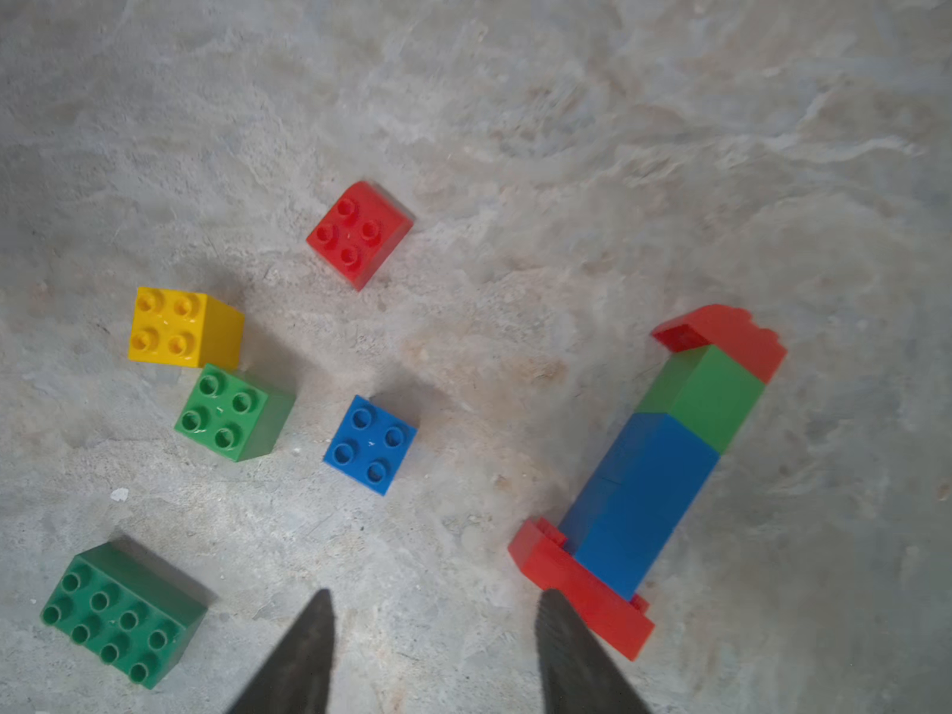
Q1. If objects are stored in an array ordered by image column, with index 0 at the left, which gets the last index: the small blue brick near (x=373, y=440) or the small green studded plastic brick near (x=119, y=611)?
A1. the small blue brick

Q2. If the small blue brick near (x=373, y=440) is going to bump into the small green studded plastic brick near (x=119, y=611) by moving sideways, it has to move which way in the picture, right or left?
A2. left

